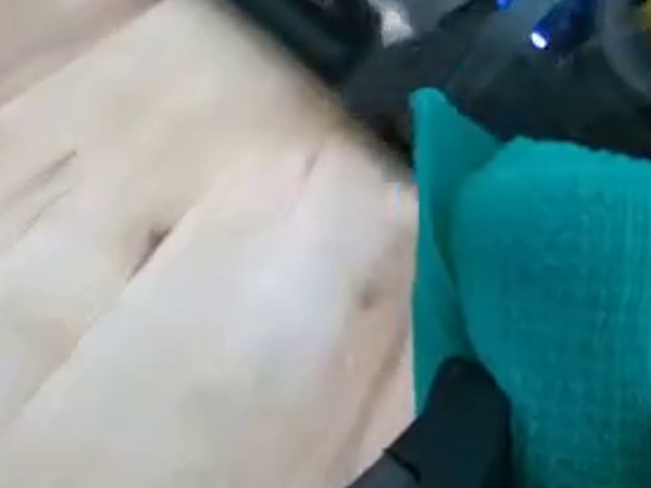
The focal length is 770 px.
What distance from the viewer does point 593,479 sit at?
82mm

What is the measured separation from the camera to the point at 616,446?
0.270 feet

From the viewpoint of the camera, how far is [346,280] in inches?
16.55

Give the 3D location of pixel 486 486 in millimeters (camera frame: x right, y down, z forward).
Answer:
(15, 23, 69)

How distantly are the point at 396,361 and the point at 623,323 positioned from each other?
323 mm

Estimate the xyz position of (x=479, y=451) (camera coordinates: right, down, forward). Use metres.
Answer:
(0.015, 0.020, 0.073)

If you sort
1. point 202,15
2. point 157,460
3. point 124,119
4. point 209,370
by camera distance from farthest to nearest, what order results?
1. point 202,15
2. point 124,119
3. point 209,370
4. point 157,460

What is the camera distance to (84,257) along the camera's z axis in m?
0.34

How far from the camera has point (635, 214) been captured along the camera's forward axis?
0.09 m

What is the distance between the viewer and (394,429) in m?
0.37

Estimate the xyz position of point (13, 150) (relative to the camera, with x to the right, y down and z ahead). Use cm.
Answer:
(-12.6, -3.8, 35.4)

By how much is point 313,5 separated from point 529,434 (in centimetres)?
48.3

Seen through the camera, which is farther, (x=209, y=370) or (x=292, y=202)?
(x=292, y=202)

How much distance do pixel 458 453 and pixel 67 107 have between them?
349 mm

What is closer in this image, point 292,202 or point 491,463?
point 491,463

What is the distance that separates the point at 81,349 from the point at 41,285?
0.098 ft

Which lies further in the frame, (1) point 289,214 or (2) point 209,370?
(1) point 289,214

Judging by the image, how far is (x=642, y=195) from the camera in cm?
8.6

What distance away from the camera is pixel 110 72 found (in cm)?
41.7

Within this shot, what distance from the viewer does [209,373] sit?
1.103 ft

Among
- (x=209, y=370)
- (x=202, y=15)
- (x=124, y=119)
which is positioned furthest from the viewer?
(x=202, y=15)

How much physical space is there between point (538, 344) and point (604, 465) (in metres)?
0.02

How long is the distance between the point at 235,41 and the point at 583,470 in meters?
0.45
